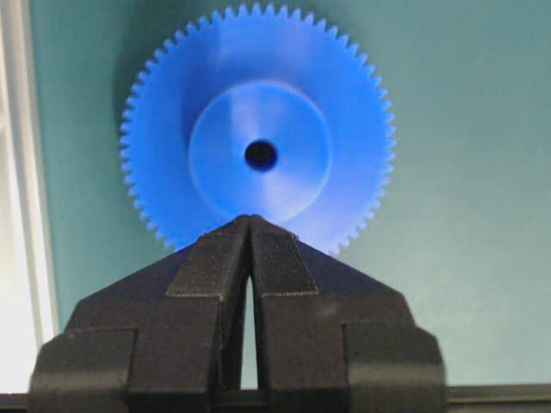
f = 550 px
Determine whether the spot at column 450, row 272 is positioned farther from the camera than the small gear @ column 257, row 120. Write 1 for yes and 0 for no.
1
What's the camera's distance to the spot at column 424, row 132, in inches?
Around 8.8 inches
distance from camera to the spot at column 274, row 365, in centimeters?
Around 8.2 centimeters
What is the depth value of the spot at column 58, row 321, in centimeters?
Around 23.0 centimeters
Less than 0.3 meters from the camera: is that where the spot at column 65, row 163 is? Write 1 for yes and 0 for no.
1
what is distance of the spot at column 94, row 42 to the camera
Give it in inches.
Around 8.2 inches
